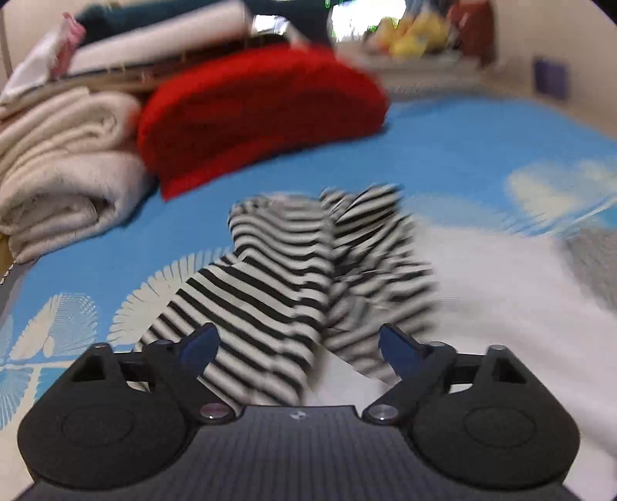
Tell me the distance between the camera and the spot at pixel [487, 48]. Round it.
89 centimeters
Tell me the distance between the camera and the spot at pixel [443, 81]. Round it.
100 centimeters
Tell me the distance between the camera and the spot at pixel [480, 409]. Round it.
5 centimeters
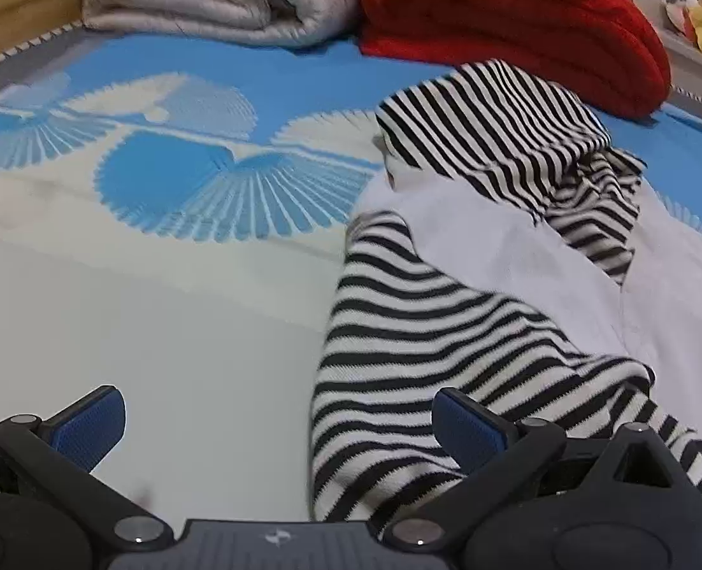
Tell me the distance between the camera and the spot at pixel [583, 557]. Round it.
5 centimeters
Tell me the distance between the camera and the spot at pixel [564, 470]. Round it.
9 centimeters
Tell me the distance between the camera and the spot at pixel [552, 134]. Round it.
43 centimeters
